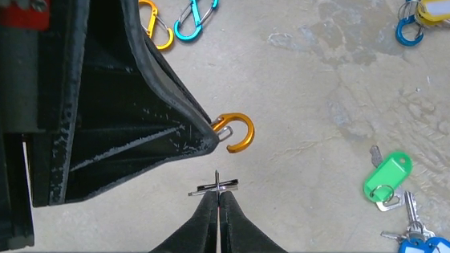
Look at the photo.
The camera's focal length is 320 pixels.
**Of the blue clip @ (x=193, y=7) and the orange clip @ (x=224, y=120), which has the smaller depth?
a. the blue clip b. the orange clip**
b. the orange clip

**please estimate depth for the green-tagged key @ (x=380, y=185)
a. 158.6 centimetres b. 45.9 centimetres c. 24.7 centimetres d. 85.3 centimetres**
c. 24.7 centimetres

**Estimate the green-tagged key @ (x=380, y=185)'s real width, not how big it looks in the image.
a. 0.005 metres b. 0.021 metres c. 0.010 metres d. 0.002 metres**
b. 0.021 metres

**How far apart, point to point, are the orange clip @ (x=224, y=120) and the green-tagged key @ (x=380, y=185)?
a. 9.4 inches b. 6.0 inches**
b. 6.0 inches

